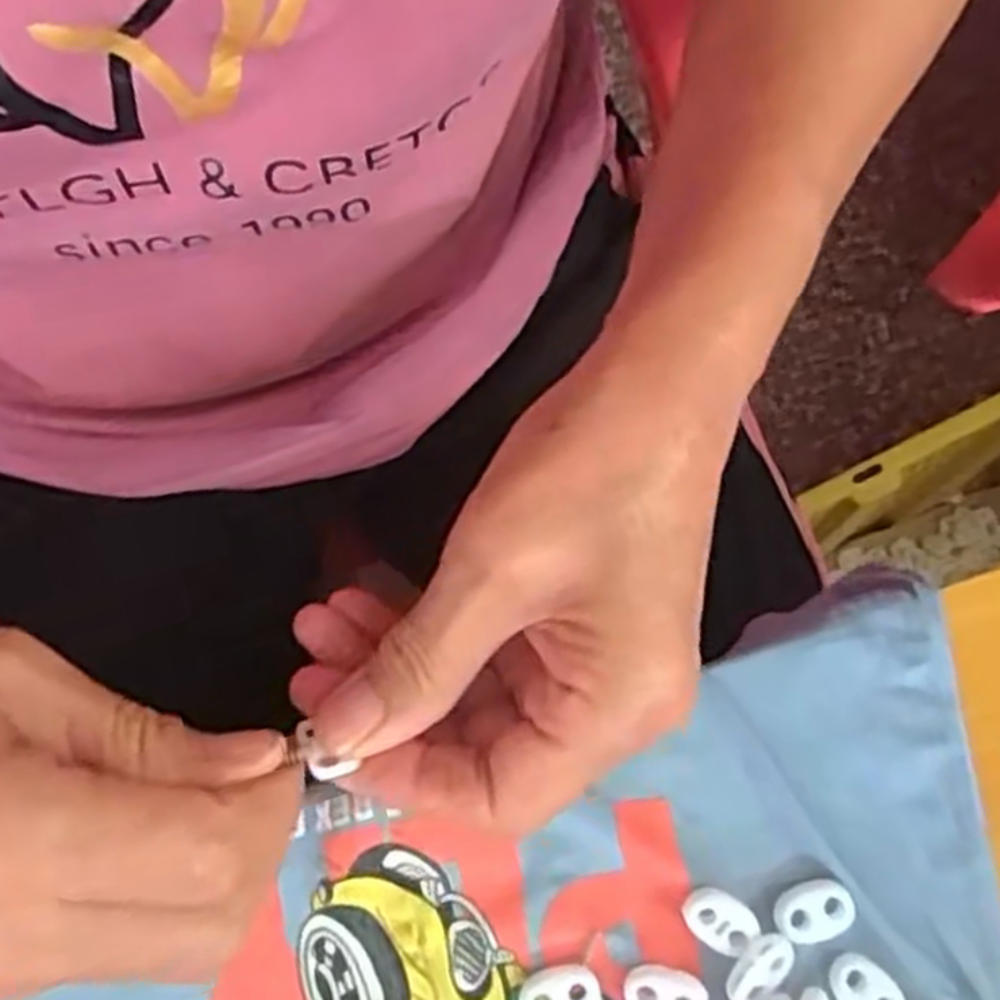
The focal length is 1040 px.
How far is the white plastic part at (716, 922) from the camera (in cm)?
29.4
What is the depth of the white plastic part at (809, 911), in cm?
29.6
